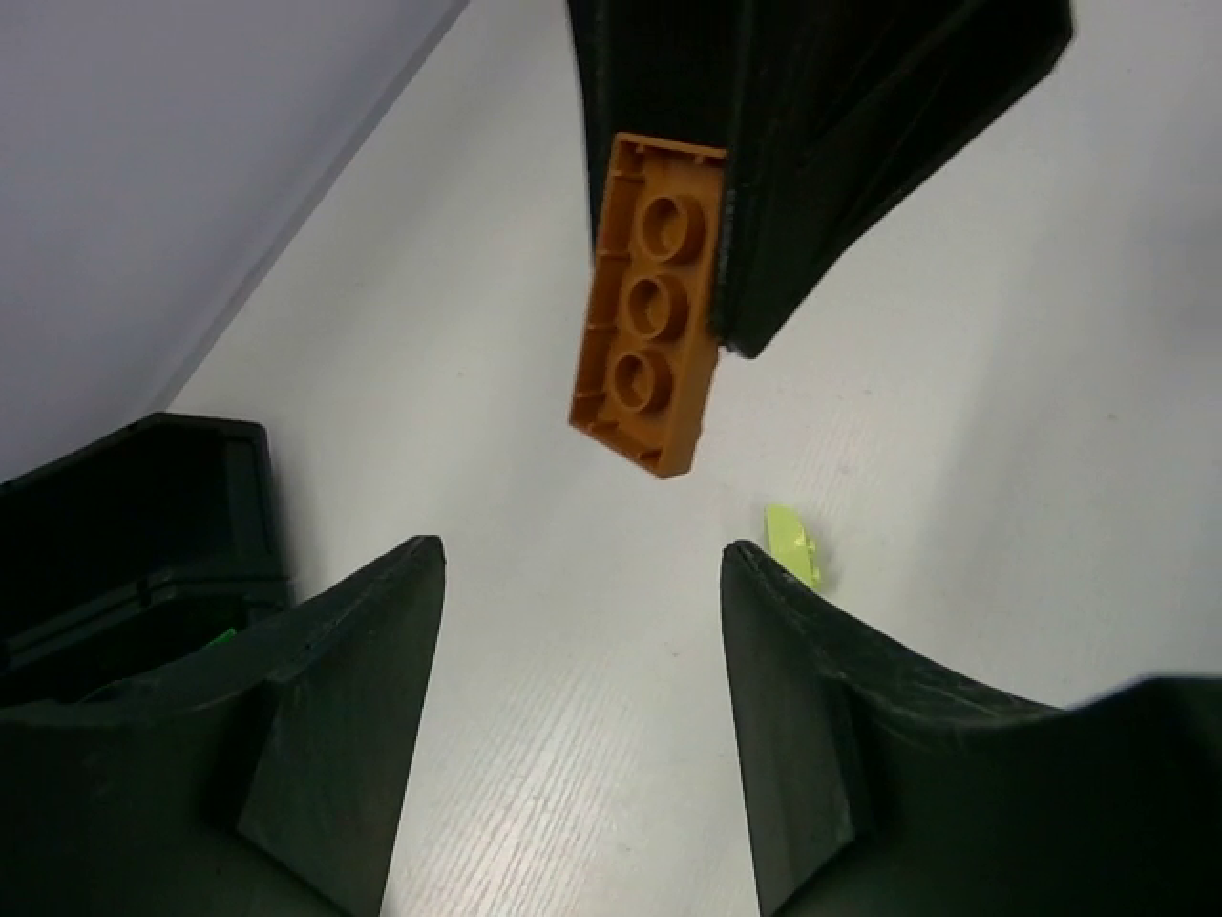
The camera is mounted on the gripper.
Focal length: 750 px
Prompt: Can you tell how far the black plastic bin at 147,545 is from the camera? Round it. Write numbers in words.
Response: Twenty inches.

